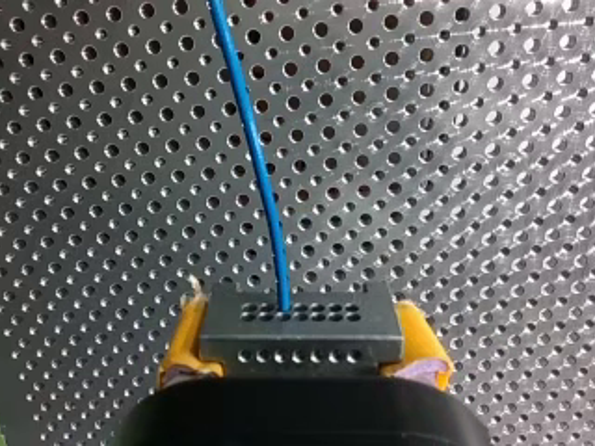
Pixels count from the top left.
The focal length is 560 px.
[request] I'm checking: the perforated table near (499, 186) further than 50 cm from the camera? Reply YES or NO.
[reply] NO.
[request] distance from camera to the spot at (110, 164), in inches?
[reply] Approx. 14.4 in.
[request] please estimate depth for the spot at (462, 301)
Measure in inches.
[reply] Approx. 15.4 in.
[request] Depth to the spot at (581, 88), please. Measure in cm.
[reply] Approx. 33.6 cm.
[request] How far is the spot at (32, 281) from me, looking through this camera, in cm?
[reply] Approx. 40.2 cm.
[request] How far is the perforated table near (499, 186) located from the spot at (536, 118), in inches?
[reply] Approx. 1.8 in.
